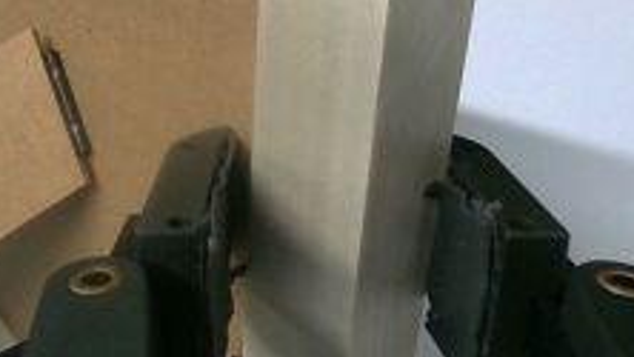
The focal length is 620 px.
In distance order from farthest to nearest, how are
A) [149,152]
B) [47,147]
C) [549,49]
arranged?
[549,49] > [47,147] > [149,152]

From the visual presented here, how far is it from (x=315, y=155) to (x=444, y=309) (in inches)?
1.15

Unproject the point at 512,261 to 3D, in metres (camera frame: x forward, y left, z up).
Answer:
(0.075, -0.023, -0.010)

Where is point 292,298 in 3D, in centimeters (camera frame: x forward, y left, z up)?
(9.0, 0.4, -1.7)

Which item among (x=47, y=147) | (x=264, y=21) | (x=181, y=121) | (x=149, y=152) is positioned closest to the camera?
(x=264, y=21)

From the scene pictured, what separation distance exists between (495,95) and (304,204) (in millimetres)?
204

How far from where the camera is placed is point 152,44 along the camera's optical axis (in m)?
0.129

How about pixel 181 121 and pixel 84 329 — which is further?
pixel 181 121

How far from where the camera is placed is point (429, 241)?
0.095m

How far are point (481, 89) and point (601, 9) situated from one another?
67 mm

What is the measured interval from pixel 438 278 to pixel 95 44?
110 millimetres

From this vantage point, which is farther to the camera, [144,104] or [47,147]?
[47,147]

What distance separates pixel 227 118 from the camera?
108 mm

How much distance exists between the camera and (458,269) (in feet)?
0.281

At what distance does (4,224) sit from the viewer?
0.585 feet

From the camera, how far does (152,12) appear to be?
0.125m

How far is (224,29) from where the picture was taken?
4.01 inches

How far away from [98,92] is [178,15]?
0.056 m

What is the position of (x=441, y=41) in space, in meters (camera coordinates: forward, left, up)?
(0.083, -0.016, 0.018)

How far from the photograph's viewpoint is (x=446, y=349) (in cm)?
8.8

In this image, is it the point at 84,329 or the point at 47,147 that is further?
the point at 47,147

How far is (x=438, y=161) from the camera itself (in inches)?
3.56

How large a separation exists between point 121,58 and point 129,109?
13 mm
